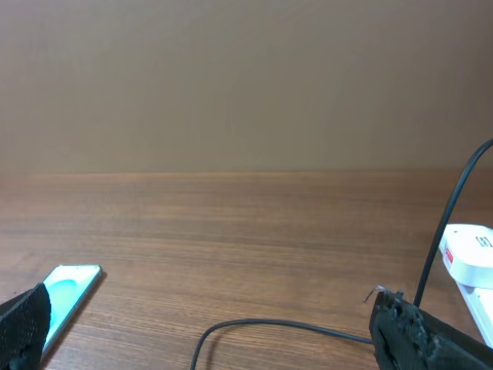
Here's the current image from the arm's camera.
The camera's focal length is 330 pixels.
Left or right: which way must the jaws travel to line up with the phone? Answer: left
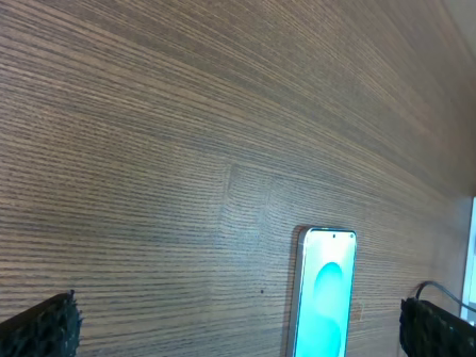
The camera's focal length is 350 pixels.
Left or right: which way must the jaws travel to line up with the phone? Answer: right
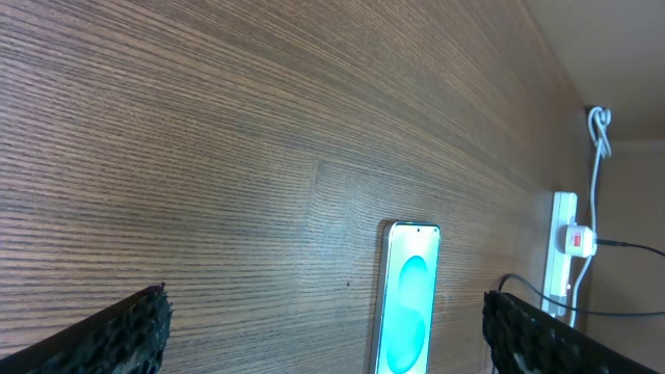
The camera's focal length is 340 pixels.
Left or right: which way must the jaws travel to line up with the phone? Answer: right
